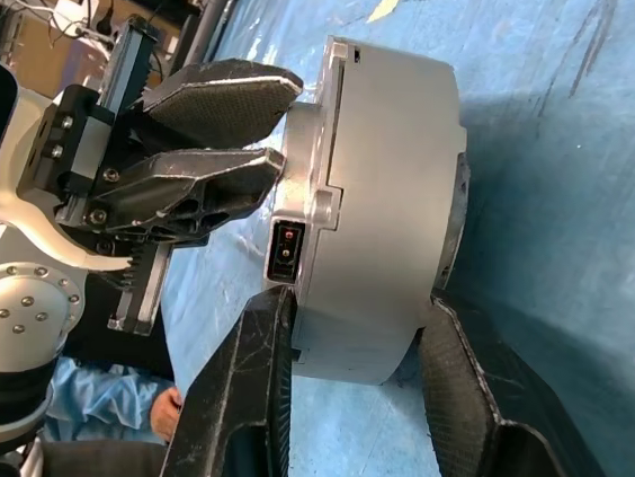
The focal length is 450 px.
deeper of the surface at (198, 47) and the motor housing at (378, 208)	surface at (198, 47)
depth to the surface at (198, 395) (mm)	65
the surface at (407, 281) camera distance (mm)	87
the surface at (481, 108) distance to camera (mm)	128
